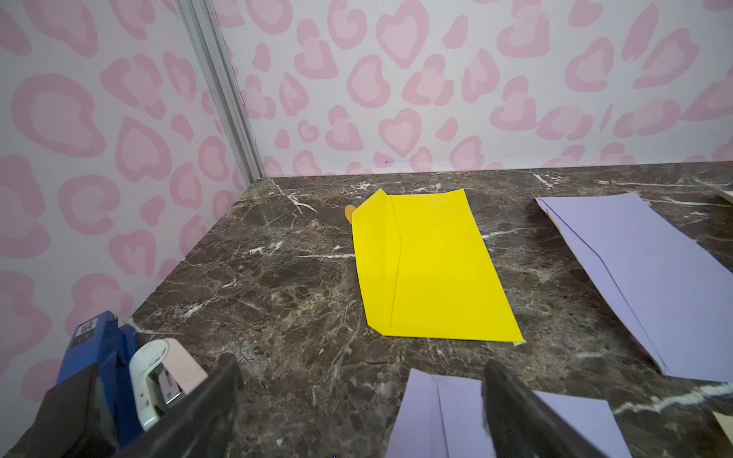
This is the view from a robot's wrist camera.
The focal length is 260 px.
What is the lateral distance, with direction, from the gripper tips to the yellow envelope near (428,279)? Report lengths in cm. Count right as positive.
+7.0

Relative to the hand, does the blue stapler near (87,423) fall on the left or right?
left

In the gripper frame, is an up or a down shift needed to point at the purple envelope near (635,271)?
down

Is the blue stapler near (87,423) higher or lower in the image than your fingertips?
lower

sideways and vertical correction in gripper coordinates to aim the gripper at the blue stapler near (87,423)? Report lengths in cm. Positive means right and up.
-14.4, -6.1

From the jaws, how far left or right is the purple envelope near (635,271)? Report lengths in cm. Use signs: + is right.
+25.6

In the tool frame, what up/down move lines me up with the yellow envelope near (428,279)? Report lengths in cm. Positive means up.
-7.0

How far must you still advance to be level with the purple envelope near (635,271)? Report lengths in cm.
13.2

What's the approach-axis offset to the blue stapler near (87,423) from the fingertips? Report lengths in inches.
0.6

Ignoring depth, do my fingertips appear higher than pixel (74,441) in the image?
yes

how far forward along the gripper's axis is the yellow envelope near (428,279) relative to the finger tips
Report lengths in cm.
14.4

